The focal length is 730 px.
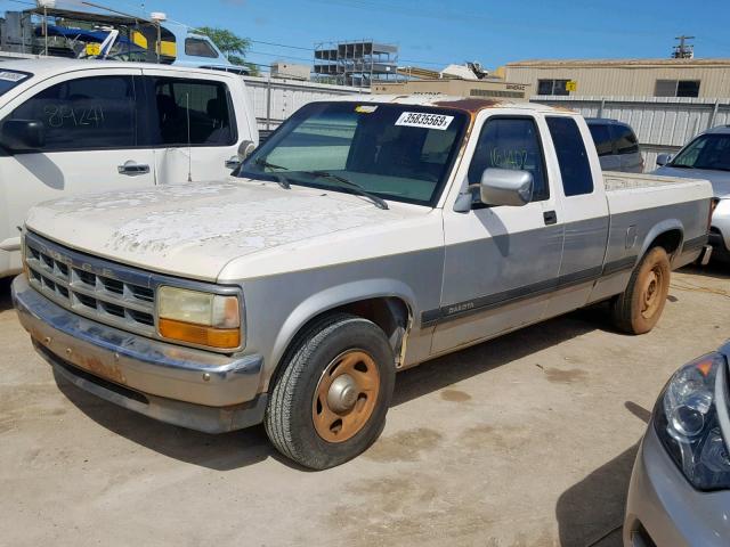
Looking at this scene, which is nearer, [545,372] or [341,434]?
[341,434]

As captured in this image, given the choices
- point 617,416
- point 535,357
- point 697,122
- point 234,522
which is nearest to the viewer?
point 234,522

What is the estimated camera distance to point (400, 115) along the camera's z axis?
14.7 ft

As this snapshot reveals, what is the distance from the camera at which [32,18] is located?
35.3ft

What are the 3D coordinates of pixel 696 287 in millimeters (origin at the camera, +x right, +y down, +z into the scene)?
(3742, 161, 8297)

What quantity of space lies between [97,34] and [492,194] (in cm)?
1047

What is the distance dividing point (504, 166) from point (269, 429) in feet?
7.07

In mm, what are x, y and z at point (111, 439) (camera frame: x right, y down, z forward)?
(-1308, 855, 3785)

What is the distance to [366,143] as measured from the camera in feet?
14.8

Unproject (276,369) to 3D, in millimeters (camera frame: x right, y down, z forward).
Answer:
(-398, 434, 3305)

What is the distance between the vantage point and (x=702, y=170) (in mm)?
9742

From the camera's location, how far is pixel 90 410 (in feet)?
13.4

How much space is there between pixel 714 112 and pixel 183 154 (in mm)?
14083

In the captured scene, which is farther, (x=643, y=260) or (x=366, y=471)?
(x=643, y=260)

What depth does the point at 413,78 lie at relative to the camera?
30.0m

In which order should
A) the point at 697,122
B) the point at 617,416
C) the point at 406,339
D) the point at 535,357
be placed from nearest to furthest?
the point at 406,339 → the point at 617,416 → the point at 535,357 → the point at 697,122

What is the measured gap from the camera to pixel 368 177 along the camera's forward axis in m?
4.32

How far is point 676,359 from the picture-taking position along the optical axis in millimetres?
5762

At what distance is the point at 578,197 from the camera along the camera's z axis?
16.2 feet

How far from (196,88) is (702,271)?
655cm

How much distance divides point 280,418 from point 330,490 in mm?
447

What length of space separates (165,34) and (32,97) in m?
10.1
